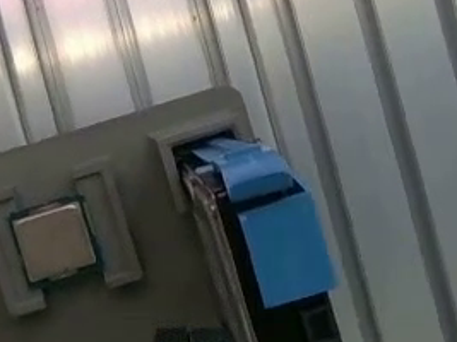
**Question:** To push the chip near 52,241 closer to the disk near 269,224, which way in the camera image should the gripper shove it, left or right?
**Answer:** right

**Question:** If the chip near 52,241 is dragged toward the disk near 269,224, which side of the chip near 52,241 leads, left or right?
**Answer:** right

